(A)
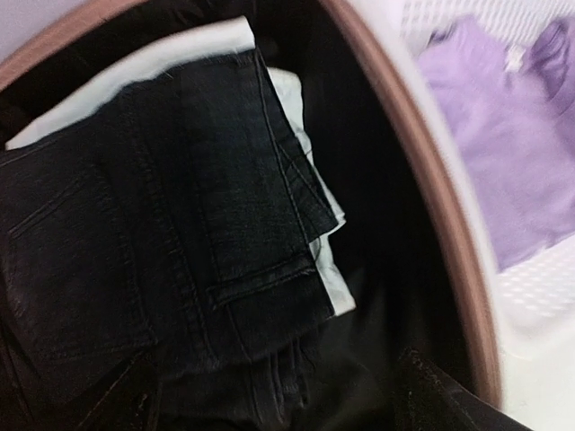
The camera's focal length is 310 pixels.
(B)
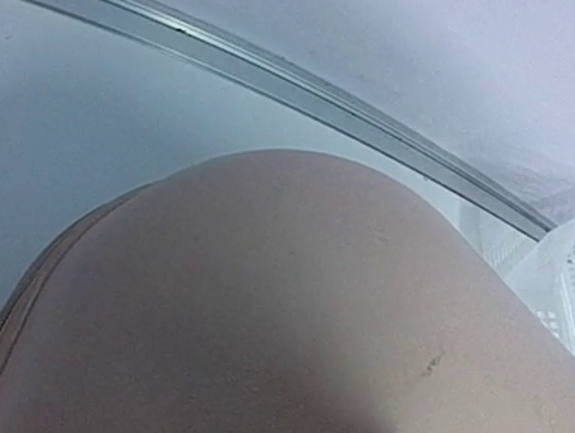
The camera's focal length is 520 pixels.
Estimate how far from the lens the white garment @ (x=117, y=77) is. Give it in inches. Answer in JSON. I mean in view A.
{"answer_in": 7.5}
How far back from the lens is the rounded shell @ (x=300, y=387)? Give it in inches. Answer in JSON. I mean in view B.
{"answer_in": 4.3}
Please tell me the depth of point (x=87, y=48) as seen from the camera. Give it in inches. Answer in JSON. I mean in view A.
{"answer_in": 7.5}
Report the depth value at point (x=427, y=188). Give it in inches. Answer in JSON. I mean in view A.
{"answer_in": 5.1}
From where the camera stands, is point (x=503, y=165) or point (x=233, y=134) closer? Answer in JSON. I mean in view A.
{"answer": "point (x=233, y=134)"}
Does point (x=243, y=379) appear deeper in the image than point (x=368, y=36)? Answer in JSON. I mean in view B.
{"answer": false}
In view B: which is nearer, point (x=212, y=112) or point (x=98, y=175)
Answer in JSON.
{"answer": "point (x=98, y=175)"}
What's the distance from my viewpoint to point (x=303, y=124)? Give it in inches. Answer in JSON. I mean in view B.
{"answer_in": 16.1}
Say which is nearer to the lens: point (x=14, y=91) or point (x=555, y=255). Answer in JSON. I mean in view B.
{"answer": "point (x=14, y=91)"}
